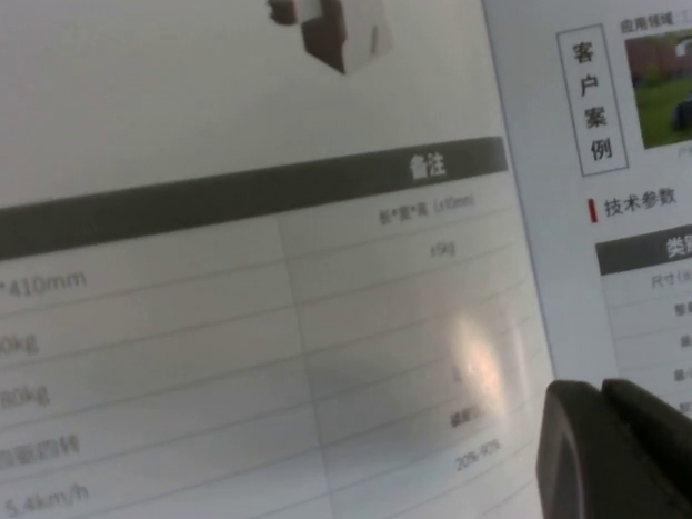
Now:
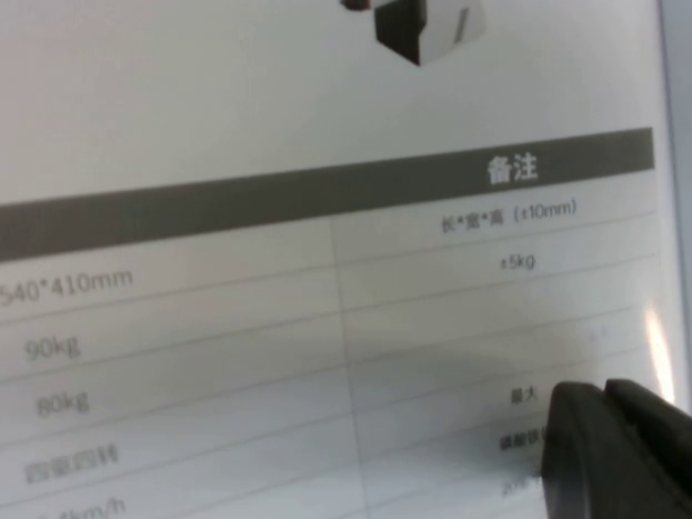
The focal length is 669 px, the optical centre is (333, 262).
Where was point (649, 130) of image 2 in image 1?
[498, 140]
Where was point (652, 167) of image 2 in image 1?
[507, 168]
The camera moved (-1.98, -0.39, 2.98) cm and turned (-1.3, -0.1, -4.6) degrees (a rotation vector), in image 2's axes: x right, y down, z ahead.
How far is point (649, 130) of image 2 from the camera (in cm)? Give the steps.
Match in image 1: (498, 140)
Lens distortion: small
Without the rotation = (498, 140) rotated by (1.3, 0.1, 4.6) degrees = (510, 138)
Disparity in x = 510 − 649 = -139 px
Pixels from centre = 510 − 333 = 177 px
Depth = (focal length × move right − pixels from centre × move ahead) / disparity = (669 × (-1.98) − 177 × 2.98) / (-139) = (-1324.62 − 527.46) / (-139) = -1852.08 / (-139) = 13.3 cm
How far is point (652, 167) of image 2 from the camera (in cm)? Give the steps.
Match in image 1: (507, 168)
Lens distortion: small
Without the rotation = (507, 168) rotated by (1.3, 0.1, 4.6) degrees = (516, 167)
Disparity in x = 516 − 652 = -136 px
Pixels from centre = 516 − 333 = 183 px
Depth = (focal length × move right − pixels from centre × move ahead) / disparity = (669 × (-1.98) − 183 × 2.98) / (-136) = (-1324.62 − 545.34) / (-136) = -1869.96 / (-136) = 13.7 cm
